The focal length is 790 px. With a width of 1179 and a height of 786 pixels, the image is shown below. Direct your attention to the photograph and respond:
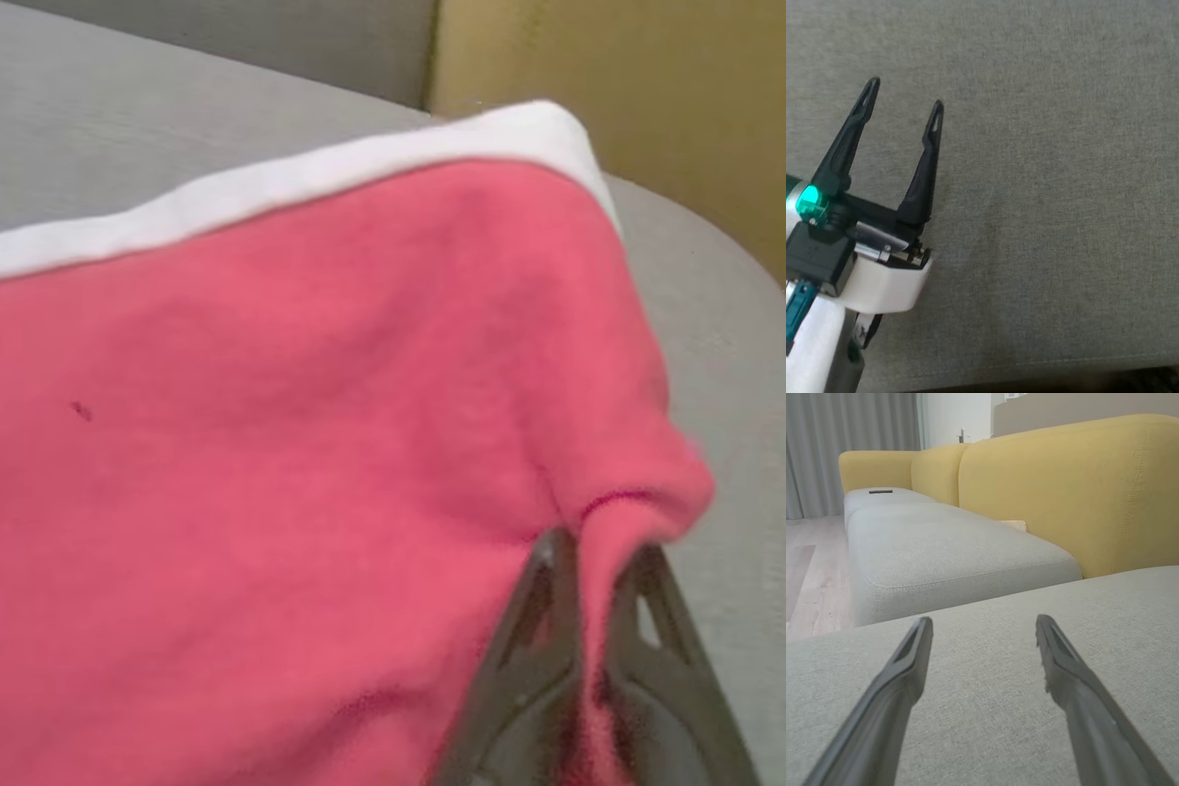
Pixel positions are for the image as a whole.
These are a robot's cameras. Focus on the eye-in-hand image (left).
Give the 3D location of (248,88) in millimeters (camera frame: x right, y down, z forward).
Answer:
(-49, -108, 313)

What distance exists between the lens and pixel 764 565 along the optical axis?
222mm

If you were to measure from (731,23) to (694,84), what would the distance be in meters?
0.034

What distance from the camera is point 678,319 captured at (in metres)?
0.294

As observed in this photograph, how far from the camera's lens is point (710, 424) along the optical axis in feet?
0.843

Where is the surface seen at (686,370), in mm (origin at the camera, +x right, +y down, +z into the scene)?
(104, -9, 272)

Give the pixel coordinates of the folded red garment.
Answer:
(89,487)

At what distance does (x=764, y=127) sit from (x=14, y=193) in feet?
1.170

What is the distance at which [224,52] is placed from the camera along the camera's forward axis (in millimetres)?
461

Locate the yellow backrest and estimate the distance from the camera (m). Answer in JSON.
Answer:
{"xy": [774, 24], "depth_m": 0.368}

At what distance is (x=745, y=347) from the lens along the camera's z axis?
0.301m

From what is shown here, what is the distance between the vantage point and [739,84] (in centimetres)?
39.5

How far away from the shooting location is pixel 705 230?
359 millimetres

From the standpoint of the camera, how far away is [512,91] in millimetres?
433
